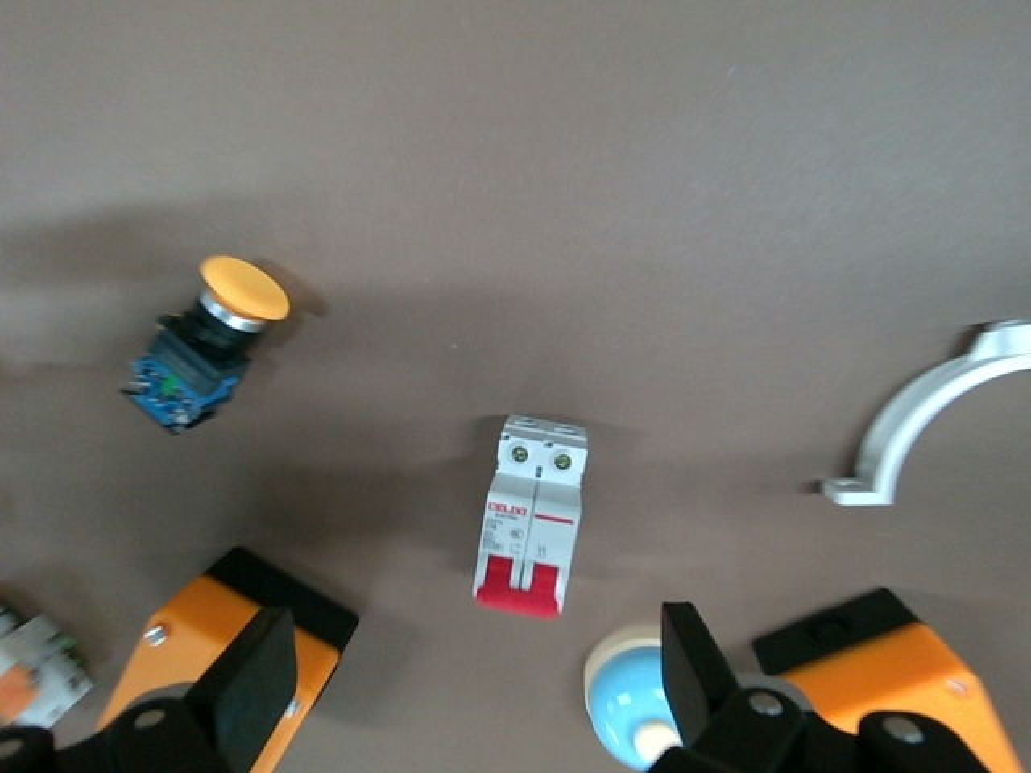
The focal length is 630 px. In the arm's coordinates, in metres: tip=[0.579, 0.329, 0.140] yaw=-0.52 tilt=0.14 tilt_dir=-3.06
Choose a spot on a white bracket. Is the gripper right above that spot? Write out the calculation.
White bracket: pixel (1001, 353)
Going straight down, the gripper lands at: (511, 509)
Offset right in the image ≈ 0.199 m
Offset up in the image ≈ 0.052 m
Image right, in the arm's axes = (cos(yaw), sin(yaw)) = (cos(-0.52), sin(-0.52)) = (0.868, -0.497)
Image up, in the arm's axes = (-sin(yaw), cos(yaw)) = (0.497, 0.868)
Move = offset right · image right + offset up · image up = 0.199 · (0.868, -0.497) + 0.052 · (0.497, 0.868) = (0.199, -0.054) m
New position = tip + move = (0.579, 0.329) + (0.199, -0.054) = (0.778, 0.275) m
Distance to move = √(0.199² + (-0.054)²) = 0.206 m
Lined up (within 0.02 m)? 0.206 ≥ 0.02, so no
